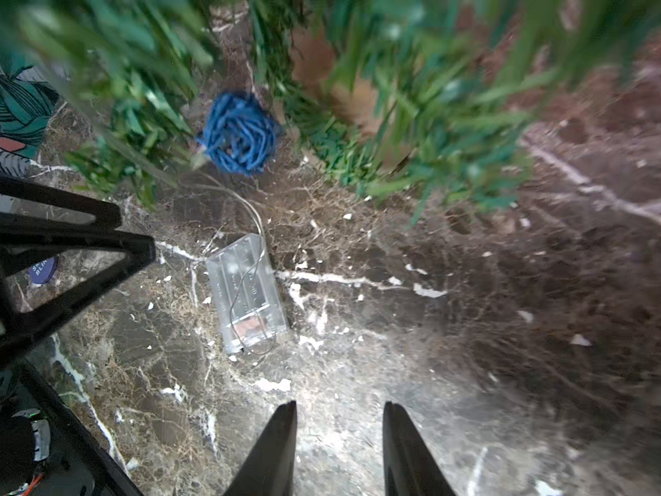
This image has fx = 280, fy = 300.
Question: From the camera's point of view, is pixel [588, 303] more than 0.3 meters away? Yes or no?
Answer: no

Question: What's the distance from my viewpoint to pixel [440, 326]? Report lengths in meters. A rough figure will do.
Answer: 0.18 meters

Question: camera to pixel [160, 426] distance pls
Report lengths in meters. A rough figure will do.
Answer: 0.25 meters

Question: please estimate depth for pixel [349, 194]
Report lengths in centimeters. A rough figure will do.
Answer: 22 centimeters

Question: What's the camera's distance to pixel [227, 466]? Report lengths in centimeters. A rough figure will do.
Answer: 22 centimeters

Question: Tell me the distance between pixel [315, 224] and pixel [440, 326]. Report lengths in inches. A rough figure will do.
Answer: 5 inches

